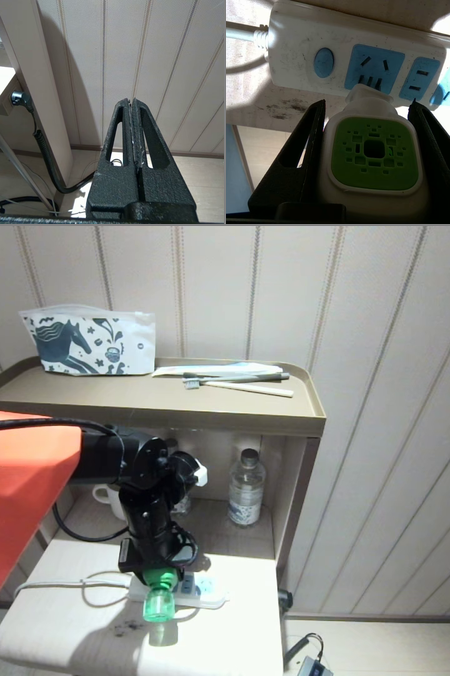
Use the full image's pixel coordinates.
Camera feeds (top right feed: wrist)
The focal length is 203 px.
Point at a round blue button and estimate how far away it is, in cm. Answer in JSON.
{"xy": [323, 62], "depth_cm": 13.9}
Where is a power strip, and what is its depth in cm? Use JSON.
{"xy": [337, 52], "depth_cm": 13.7}
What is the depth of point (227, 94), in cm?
17.8
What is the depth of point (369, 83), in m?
0.15
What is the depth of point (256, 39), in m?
0.14
